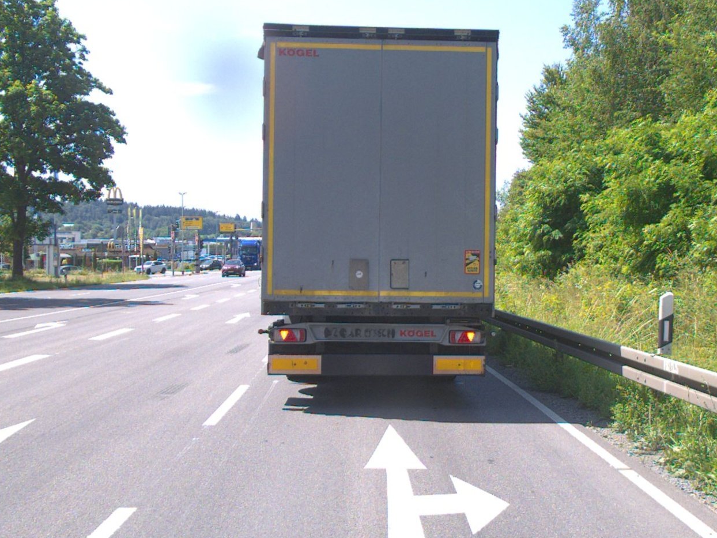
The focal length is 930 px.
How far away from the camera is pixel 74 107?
189 ft

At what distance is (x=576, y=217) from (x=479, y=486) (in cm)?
2490

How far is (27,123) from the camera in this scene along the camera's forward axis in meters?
54.0

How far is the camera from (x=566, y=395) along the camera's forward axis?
11.5 meters

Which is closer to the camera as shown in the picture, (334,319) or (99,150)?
(334,319)

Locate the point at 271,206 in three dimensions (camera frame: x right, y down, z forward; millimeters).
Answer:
(-938, -646, 10066)

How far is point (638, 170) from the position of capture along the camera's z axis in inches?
932

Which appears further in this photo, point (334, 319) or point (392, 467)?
point (334, 319)

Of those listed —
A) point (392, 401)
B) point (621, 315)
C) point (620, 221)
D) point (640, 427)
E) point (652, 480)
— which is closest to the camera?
point (652, 480)

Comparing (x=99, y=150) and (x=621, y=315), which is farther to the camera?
(x=99, y=150)

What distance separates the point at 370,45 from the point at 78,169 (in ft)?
168

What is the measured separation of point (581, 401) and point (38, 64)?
51.1m

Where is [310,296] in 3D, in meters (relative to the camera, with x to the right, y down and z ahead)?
(-0.52, 0.28, 10.07)

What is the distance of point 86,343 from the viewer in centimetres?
1734

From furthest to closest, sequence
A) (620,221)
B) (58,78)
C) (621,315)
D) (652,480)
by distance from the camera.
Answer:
(58,78), (620,221), (621,315), (652,480)

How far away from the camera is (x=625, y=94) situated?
37507mm

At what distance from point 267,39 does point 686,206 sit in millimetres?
14068

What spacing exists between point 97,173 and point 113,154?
2824 millimetres

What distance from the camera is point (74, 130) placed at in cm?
5550

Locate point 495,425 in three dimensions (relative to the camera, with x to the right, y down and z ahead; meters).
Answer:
(1.39, 1.51, 9.39)

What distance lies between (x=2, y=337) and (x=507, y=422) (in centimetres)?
1231

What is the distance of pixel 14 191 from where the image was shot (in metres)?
56.2

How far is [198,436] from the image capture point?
8493 mm
